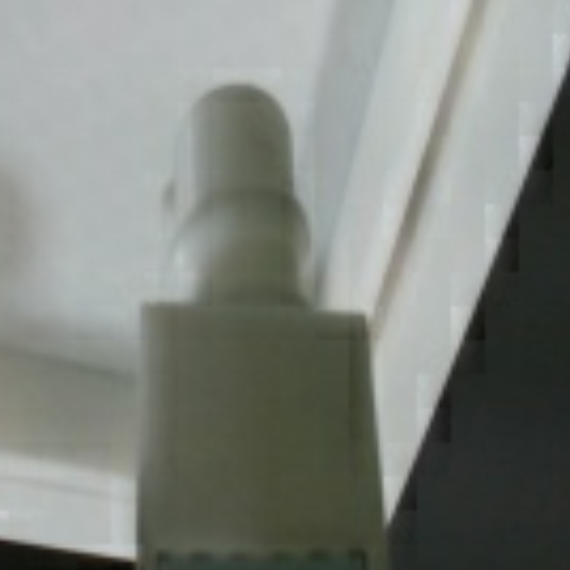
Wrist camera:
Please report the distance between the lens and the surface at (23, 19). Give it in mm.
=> about 181 millimeters
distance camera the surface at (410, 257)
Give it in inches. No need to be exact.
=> about 8 inches
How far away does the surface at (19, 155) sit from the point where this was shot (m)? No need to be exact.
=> about 0.20 meters
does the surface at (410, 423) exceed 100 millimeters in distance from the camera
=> yes
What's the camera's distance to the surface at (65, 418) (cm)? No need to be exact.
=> about 22 centimeters
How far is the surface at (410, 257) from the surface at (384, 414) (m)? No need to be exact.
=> about 0.04 meters
